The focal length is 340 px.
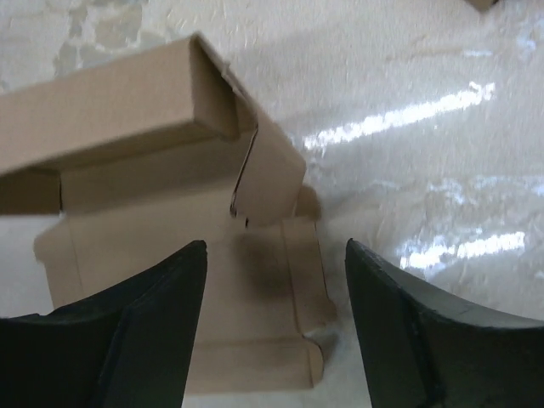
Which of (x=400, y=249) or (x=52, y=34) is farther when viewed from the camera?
(x=52, y=34)

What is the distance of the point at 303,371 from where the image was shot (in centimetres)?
17.0

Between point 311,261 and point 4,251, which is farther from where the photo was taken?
point 4,251

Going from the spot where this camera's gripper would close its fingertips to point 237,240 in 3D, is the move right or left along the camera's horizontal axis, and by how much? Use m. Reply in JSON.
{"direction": "left", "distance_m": 0.020}

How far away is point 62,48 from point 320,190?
0.528 ft

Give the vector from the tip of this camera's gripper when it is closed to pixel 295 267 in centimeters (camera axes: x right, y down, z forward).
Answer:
(1.0, 1.1, 1.7)

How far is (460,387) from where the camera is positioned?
0.201 feet

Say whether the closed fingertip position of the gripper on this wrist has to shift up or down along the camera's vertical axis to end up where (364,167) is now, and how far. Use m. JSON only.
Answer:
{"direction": "up", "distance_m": 0.037}

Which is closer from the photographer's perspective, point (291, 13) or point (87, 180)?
point (291, 13)

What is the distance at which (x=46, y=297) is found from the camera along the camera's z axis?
0.20 metres

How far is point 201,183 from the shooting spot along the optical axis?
17.2cm

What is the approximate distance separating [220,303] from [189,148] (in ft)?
0.27

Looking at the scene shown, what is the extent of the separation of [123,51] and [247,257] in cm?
12.7

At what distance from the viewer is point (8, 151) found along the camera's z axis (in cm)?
9.1

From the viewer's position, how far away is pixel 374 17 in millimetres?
151

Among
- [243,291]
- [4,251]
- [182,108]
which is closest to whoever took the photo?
[182,108]

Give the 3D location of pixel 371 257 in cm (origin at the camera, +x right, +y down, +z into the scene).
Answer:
(3.3, 1.7, 12.0)

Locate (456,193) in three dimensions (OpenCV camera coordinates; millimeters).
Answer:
(81, -7, 150)

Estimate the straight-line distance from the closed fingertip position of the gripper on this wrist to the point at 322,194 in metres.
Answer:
0.04

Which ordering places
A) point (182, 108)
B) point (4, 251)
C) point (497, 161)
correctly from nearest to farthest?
point (182, 108) → point (497, 161) → point (4, 251)

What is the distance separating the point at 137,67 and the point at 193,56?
0.01 meters

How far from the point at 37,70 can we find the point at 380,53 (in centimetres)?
18.5

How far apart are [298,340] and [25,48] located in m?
0.22

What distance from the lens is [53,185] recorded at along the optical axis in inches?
7.25

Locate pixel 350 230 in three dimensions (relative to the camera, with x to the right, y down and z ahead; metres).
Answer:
(0.034, 0.010, 0.161)

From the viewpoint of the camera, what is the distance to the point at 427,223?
154mm

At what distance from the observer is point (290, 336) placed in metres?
0.17
